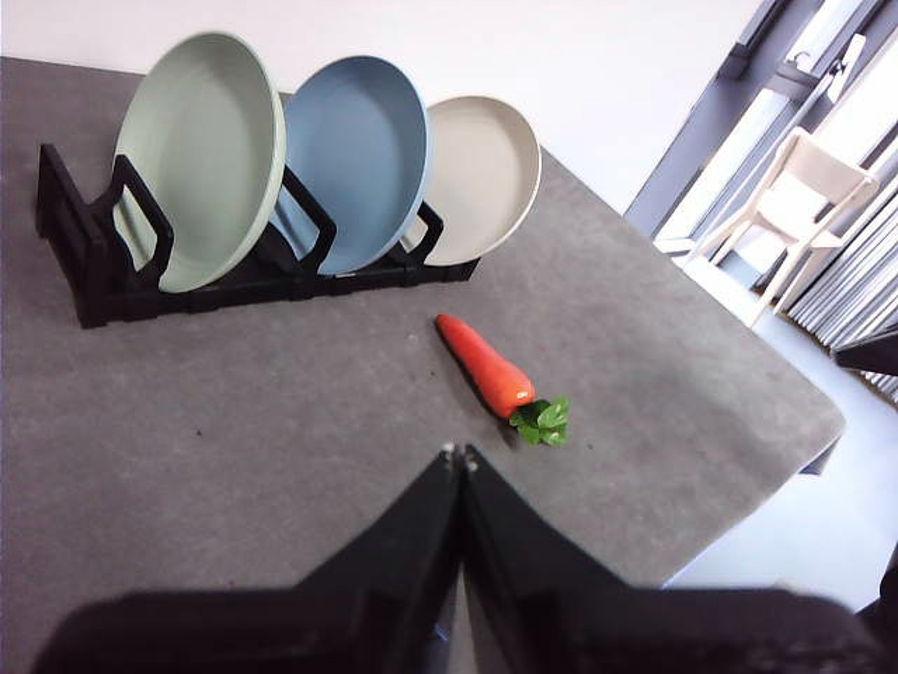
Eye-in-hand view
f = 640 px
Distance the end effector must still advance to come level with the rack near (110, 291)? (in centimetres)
approx. 33.2 cm
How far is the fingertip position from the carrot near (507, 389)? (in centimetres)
approx. 43.3 cm
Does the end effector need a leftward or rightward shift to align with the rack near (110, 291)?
left
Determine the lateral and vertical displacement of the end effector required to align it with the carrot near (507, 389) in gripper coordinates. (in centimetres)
4.2 cm to the right and 16.8 cm down
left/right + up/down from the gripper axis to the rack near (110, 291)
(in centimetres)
25.3 cm to the left and 5.9 cm down
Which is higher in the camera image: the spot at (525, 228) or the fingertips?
the spot at (525, 228)
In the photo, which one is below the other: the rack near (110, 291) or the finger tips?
the finger tips
